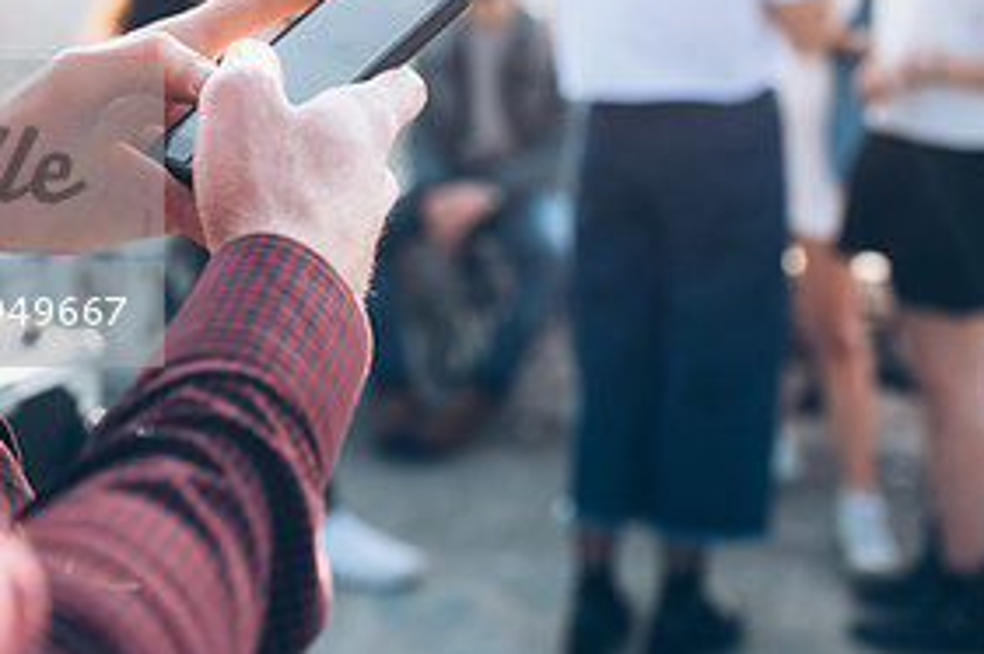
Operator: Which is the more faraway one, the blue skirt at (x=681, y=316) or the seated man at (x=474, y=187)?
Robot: seated man
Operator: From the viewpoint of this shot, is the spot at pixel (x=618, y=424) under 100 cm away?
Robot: no
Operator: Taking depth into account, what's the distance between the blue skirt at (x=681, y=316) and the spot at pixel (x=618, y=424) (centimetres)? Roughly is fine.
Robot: 23
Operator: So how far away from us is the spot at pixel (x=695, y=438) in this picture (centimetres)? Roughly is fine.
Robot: 300
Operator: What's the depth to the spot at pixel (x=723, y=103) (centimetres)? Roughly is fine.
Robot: 289
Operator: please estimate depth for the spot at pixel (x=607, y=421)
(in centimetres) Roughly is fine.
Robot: 310
